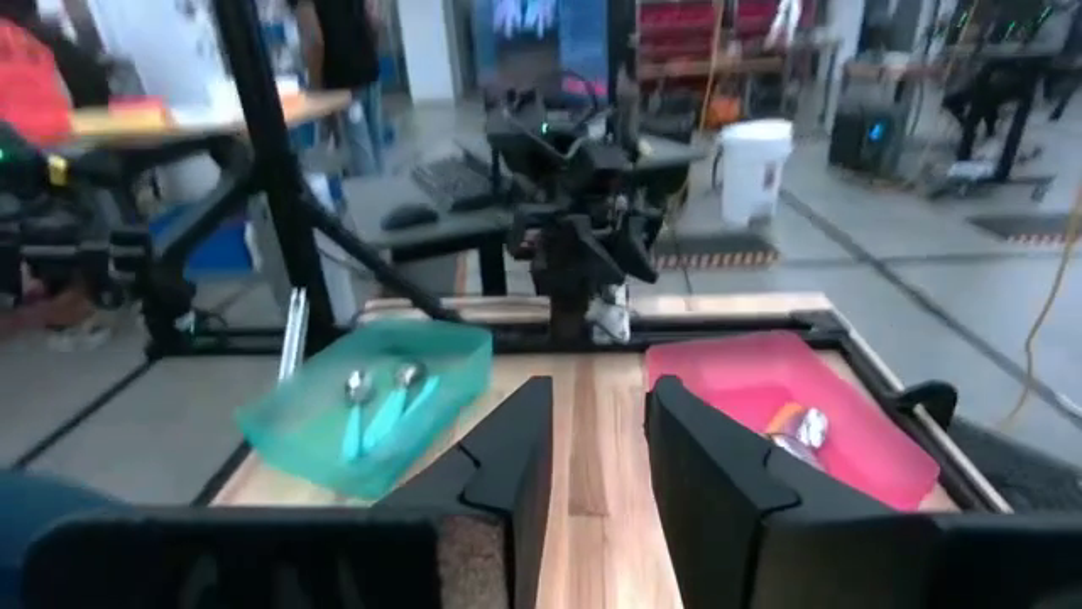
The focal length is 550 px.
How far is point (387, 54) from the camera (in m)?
4.837
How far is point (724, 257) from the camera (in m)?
2.978
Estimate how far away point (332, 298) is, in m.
0.833
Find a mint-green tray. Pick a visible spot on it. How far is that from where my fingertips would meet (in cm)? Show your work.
Where the fingertips would meet: at (599, 401), depth: about 10.9 cm
Mint-green tray: at (295, 422), depth: about 66.1 cm
Forward = object depth - fingertip depth = 66.1 - 10.9 = 55.2 cm
Right of the fingertips: about -31.5 cm
Down from the fingertips: about 11.9 cm
Total distance = sqrt(forward^2 + right^2 + down^2) = sqrt(55.2^2 + (-31.5)^2 + 11.9^2) = 64.7 cm
